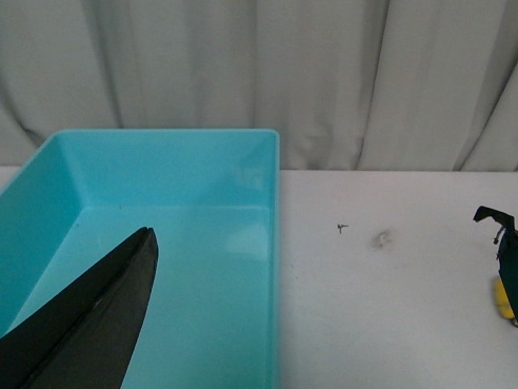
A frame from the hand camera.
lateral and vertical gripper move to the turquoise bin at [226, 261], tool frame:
left 0.064 metres, down 0.249 metres
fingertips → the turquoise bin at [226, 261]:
0.346 metres
